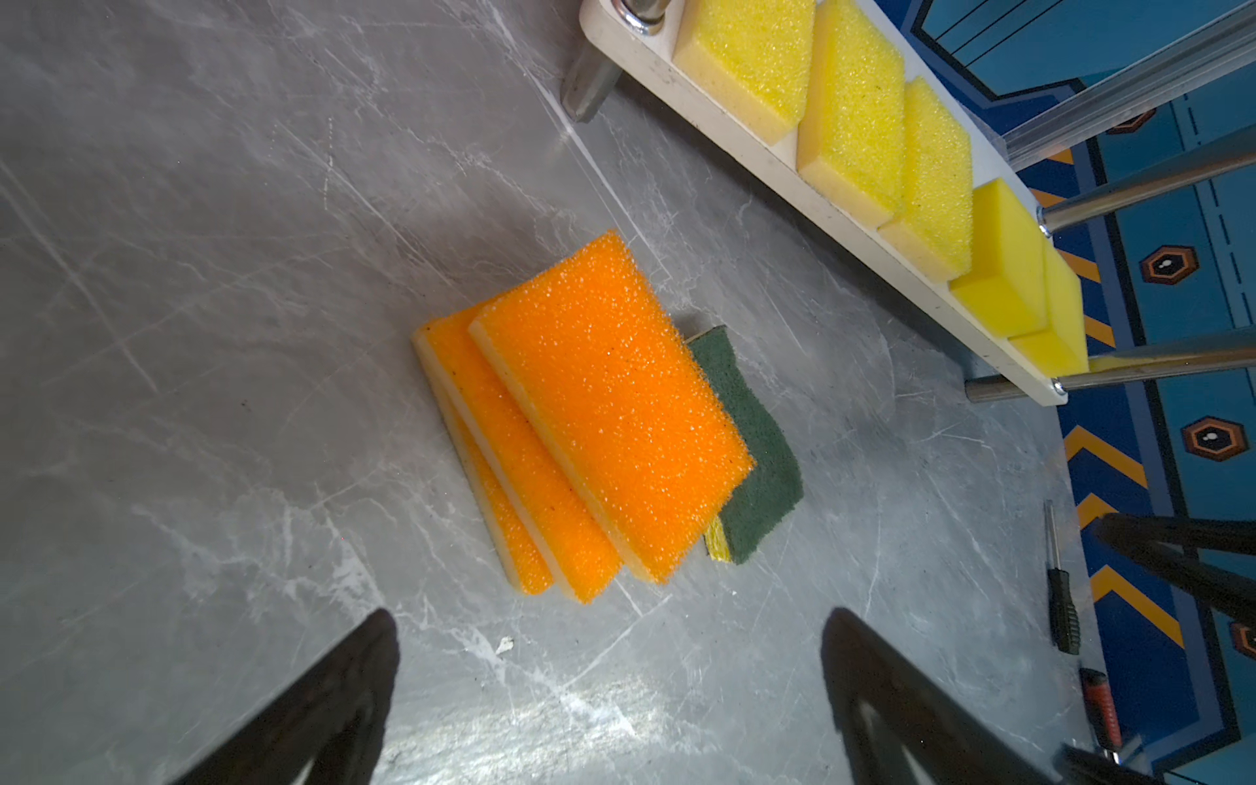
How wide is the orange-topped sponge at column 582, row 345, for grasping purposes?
around 2.8 inches
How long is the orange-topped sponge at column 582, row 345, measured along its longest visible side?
around 4.4 inches
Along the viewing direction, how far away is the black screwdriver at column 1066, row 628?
around 17.5 inches
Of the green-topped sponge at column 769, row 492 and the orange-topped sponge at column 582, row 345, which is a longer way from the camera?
the green-topped sponge
